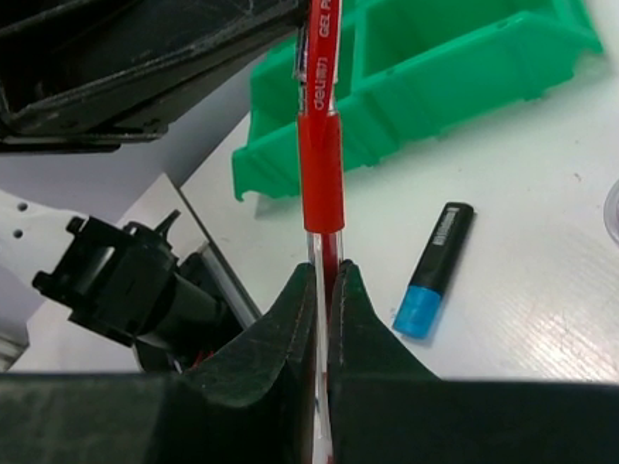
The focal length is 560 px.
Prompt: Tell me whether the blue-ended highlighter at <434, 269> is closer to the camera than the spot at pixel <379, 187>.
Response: Yes.

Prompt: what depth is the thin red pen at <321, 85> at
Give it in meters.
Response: 0.12

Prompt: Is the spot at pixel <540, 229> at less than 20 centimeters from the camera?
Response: No.

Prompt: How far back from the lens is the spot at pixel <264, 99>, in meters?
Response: 0.59

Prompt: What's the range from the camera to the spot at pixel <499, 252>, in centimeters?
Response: 37

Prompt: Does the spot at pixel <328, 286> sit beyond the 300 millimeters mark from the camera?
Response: No.

